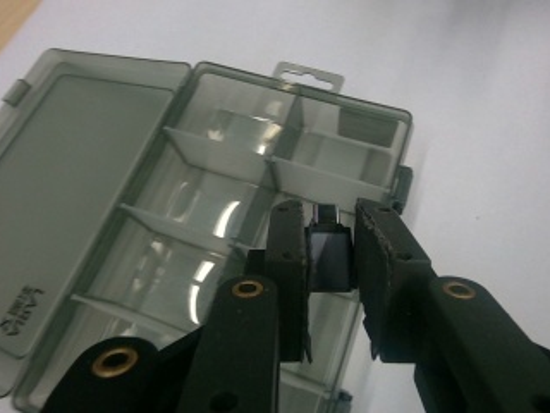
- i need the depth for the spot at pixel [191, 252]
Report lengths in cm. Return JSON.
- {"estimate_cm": 22.4}
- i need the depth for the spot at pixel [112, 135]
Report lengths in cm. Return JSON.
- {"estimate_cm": 25.9}
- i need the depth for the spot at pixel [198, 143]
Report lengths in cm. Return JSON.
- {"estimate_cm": 21.1}
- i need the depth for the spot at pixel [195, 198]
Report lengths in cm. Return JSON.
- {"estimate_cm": 23.7}
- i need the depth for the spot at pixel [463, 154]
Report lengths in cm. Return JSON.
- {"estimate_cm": 23.1}
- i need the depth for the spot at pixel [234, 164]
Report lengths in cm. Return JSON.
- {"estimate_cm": 21.9}
